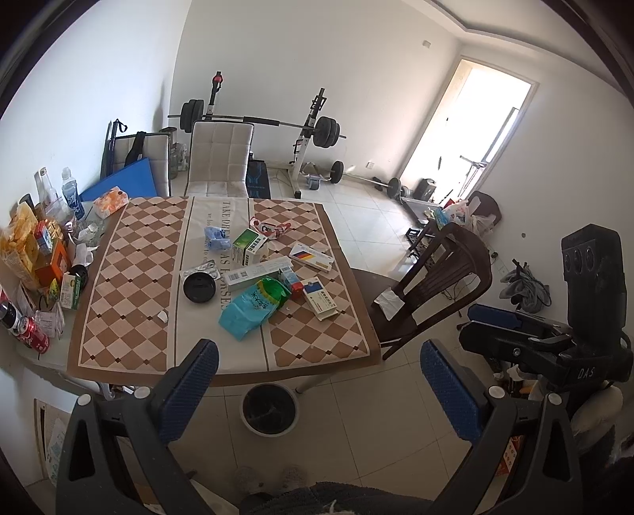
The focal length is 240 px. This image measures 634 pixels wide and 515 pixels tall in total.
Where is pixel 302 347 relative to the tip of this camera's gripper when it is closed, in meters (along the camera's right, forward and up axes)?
(-0.042, 0.463, -0.159)

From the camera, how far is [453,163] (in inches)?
117.20

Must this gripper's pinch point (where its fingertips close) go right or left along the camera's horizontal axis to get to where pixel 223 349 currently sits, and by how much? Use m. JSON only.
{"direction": "left", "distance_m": 0.225}

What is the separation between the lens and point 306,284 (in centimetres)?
70.8

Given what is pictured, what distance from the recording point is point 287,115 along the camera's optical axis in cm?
209.6

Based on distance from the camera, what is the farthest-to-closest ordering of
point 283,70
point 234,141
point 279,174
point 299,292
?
point 279,174
point 283,70
point 234,141
point 299,292

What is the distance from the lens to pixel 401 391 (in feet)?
4.43

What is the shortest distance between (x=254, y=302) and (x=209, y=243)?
10.25 inches

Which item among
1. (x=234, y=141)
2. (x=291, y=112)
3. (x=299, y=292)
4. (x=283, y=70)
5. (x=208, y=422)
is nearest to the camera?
(x=299, y=292)

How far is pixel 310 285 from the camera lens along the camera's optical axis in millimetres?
701

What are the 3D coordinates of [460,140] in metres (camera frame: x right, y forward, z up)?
(2.045, 2.699, 1.875)

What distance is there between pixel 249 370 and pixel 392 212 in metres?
2.65

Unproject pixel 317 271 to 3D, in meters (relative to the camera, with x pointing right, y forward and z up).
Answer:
(-0.005, 0.781, -0.003)

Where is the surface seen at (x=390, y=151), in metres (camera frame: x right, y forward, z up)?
(0.927, 2.762, 1.529)

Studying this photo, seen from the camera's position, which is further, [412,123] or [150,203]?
[412,123]

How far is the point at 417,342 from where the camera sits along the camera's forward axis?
5.375 ft

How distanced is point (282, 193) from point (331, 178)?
0.75m

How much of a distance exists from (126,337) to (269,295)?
39.7 cm

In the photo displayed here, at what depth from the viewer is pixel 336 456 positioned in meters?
1.00

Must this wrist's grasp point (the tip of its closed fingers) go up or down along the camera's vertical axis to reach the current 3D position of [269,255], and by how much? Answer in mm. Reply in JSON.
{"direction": "up", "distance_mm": 83}

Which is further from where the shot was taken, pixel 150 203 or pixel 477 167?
pixel 477 167

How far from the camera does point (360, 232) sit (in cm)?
226.4

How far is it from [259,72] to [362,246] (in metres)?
1.94

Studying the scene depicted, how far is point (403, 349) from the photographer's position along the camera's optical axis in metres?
1.57

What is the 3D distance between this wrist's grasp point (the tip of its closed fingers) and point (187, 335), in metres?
0.51

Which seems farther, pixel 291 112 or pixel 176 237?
pixel 291 112

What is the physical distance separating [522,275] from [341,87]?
7.865ft
